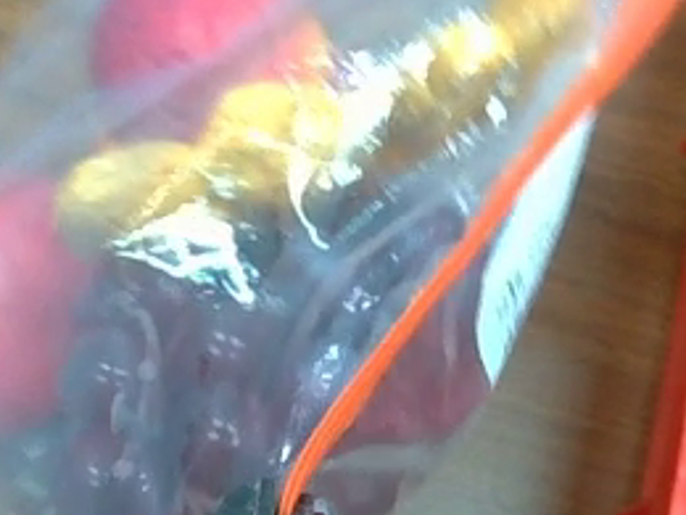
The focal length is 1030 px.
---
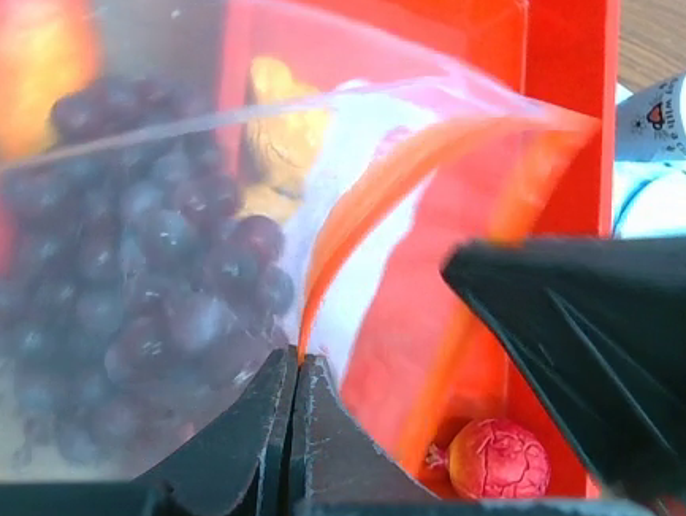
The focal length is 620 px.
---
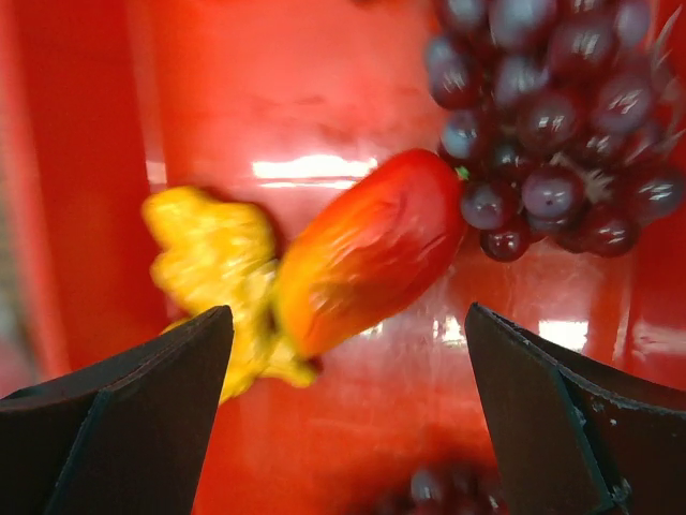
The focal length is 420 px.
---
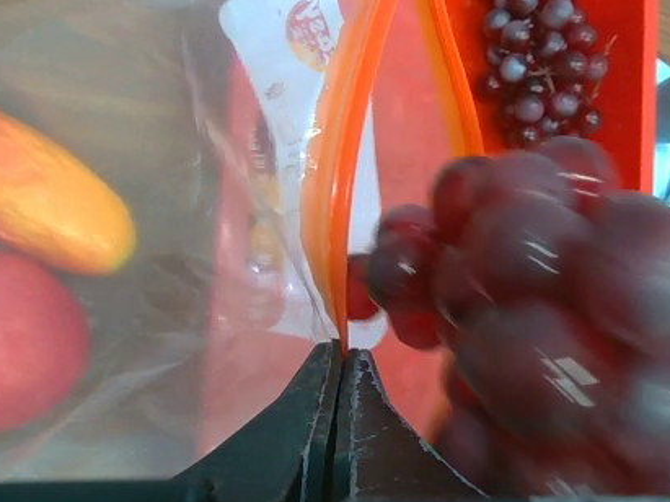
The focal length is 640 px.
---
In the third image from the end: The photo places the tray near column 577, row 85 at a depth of 46 cm.
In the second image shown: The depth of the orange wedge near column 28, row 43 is 31 cm.
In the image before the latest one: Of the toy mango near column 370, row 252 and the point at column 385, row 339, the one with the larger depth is the point at column 385, row 339.
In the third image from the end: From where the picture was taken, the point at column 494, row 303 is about 19 cm away.
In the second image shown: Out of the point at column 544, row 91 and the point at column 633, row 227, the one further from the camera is the point at column 633, row 227.
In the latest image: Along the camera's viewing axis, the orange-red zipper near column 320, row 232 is 14 cm out.
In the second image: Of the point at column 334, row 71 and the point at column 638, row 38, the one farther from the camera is the point at column 638, row 38.
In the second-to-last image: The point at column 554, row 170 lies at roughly 14 cm from the camera.
